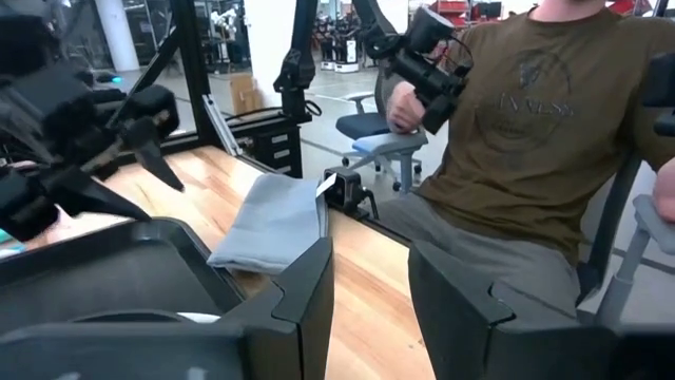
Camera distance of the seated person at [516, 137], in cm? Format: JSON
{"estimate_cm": 54.8}
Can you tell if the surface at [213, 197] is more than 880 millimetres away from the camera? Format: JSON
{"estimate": false}
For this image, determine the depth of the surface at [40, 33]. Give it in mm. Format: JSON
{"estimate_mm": 266}
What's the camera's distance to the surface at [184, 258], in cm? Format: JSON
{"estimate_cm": 37.0}
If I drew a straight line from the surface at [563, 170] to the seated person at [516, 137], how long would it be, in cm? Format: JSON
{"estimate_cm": 8.6}
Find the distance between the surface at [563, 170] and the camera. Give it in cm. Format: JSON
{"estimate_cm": 52.7}
